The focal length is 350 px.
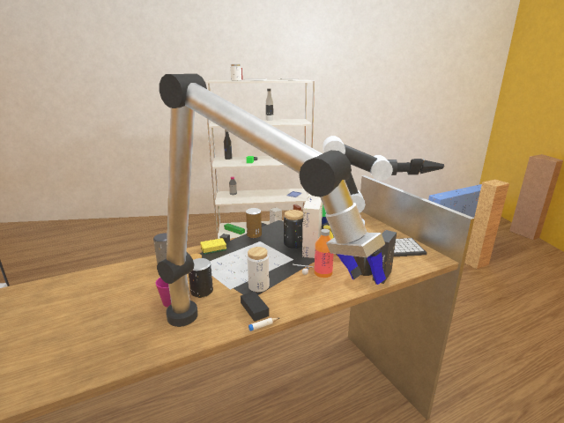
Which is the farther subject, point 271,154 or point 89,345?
point 89,345

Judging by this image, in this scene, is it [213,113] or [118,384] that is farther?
[118,384]

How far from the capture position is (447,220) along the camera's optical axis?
4.427 feet

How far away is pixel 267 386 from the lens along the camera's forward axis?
1828mm

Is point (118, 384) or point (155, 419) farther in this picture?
point (155, 419)

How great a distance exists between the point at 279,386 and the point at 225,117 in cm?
159.7

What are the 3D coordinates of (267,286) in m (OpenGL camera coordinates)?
(-0.049, -0.253, -1.167)

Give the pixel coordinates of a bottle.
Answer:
[323,256]

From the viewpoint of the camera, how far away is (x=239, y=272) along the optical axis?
1.274 metres

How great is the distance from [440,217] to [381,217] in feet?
1.133

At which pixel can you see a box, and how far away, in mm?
(311,225), 1320 mm

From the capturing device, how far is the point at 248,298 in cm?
108.3

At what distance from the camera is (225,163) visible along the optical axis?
262.7cm

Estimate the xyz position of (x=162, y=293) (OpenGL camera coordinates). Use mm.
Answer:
(-366, -252, -1064)

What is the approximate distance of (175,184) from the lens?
0.829 metres

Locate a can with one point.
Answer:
[254, 223]

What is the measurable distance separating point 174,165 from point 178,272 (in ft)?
1.013

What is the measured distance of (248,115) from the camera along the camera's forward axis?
2.189ft

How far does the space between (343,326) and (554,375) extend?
1.152m

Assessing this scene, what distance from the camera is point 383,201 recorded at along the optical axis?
1.653 meters

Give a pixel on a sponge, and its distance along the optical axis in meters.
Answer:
[213,246], 1.406 meters
